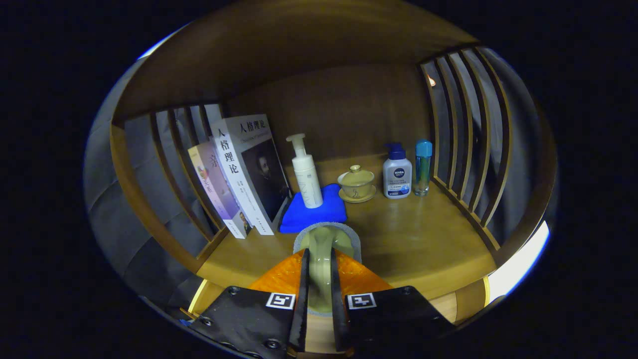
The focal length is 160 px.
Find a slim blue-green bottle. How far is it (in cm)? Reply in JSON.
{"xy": [424, 145], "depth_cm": 27.3}
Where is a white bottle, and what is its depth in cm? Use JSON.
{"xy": [397, 165], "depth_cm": 30.5}
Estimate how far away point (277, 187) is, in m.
0.373
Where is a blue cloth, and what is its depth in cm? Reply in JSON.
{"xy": [302, 217], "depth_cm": 31.9}
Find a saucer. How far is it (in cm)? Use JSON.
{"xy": [346, 198], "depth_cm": 36.1}
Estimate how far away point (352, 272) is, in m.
0.095
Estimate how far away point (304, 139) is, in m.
0.391
